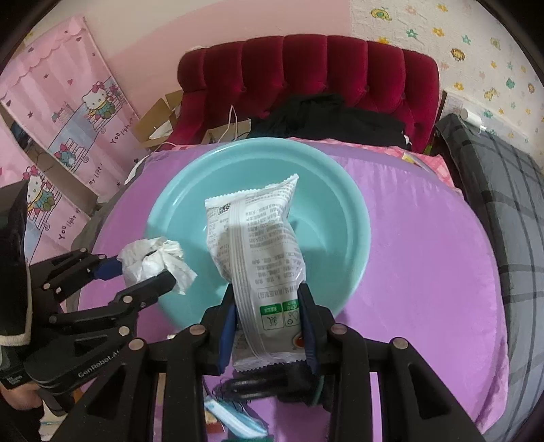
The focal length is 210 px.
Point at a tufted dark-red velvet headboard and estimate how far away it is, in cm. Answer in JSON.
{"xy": [254, 75], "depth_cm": 71.6}
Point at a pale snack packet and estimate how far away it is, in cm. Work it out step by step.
Location: (254, 249)
Edges: (222, 275), (305, 269)
Span in pixels = sqrt((305 - 222)^2 + (275 - 269)^2) = 83 px
Physical span ≈ 4.5 cm
Depth = focal length * physical span / span in pixels = 210 * 4.5 / 83 = 11.4 cm
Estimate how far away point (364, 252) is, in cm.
18.7
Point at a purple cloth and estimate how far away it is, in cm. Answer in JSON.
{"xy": [429, 287], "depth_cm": 23.0}
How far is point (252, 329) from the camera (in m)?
0.098
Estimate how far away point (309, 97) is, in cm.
62.6
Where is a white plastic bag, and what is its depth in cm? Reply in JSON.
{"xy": [144, 258], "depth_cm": 14.6}
